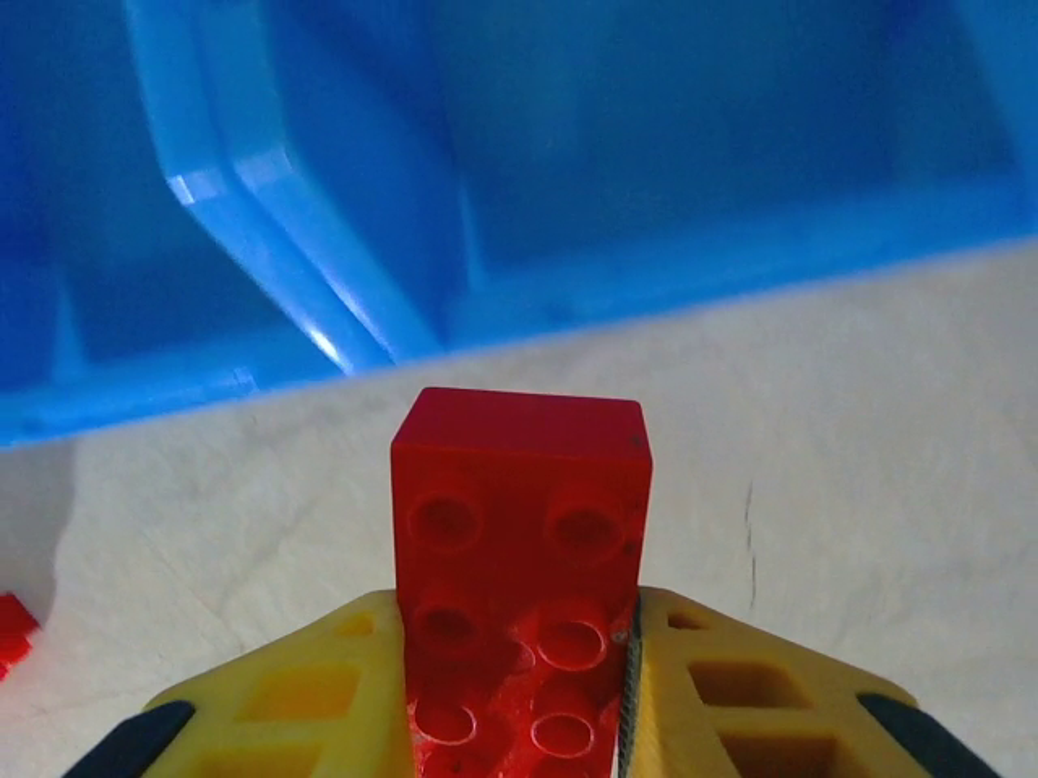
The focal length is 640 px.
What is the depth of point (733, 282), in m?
0.140
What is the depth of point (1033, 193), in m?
0.129
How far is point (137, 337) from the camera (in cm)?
22.5
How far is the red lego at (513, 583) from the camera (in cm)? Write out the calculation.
Physical size ~ 3.0 cm
Edge pixels: (398, 583), (636, 583)
Size in pixels = 636 - 398 = 238 px
Distance from the camera = focal length * physical size / size in pixels = 640 * 3.0 / 238 = 8.1 cm
